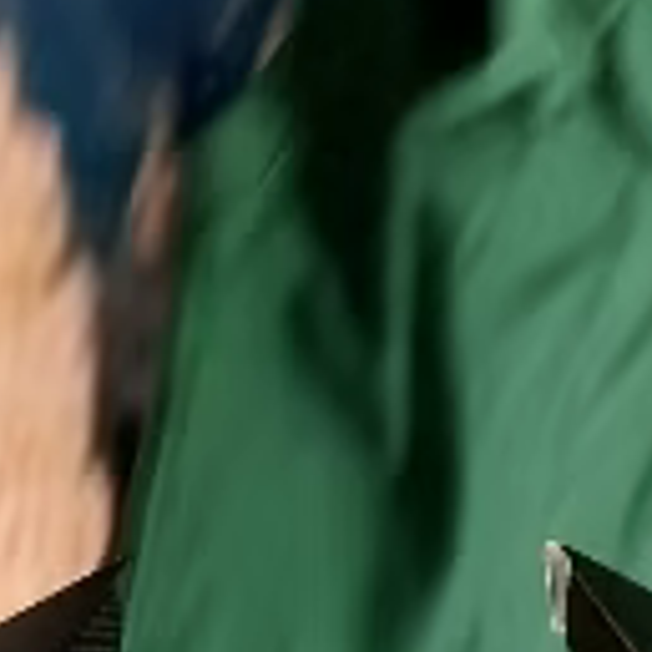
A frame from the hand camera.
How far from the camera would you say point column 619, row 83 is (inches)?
20.6 inches
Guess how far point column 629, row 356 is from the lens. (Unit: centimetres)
57.3 centimetres
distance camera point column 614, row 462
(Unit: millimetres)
593 millimetres
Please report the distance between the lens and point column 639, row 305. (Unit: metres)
0.575 metres
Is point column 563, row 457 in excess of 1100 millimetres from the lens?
no
